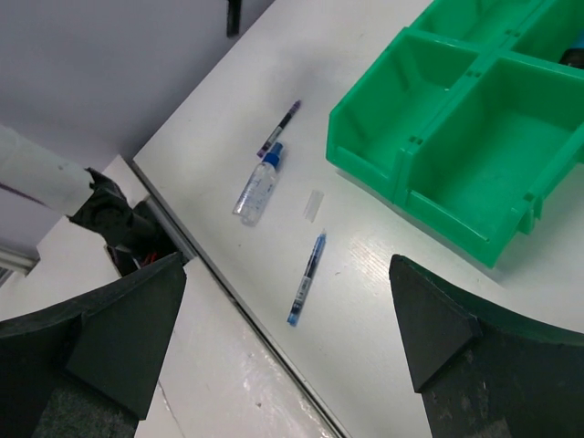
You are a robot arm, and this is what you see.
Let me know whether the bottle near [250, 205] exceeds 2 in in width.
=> no
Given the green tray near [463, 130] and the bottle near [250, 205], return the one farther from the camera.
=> bottle
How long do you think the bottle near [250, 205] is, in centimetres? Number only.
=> 13.2
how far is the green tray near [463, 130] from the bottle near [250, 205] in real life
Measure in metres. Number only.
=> 0.290
